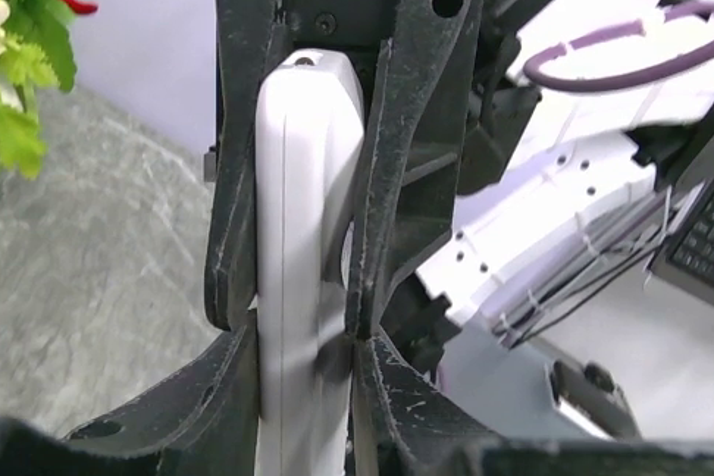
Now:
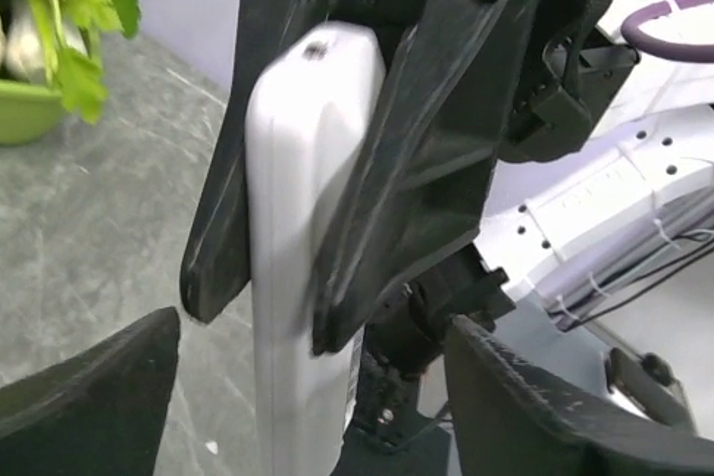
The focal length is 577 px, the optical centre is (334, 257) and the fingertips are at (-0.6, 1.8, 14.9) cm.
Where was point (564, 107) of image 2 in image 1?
[481, 144]
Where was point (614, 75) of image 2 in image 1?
[519, 115]
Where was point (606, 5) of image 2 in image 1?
[517, 53]
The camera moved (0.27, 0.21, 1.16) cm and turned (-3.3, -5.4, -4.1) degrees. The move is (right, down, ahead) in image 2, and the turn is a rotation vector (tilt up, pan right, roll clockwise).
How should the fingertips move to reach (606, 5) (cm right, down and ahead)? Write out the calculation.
Match in image 1: (517, 53)
Lens distortion: small, but the point shifts too little to triangulate reliably
Estimated depth ≈ 23.9 cm
Right of the camera ≈ 11.4 cm
Down from the camera ≈ -10.6 cm
Offset = (right, down, depth) - fingertips = (11.4, -10.6, 23.9) - (-0.6, 1.8, 14.9) = (12.0, -12.4, 9.0) cm
If I closed now, would that point be between the fingertips? no
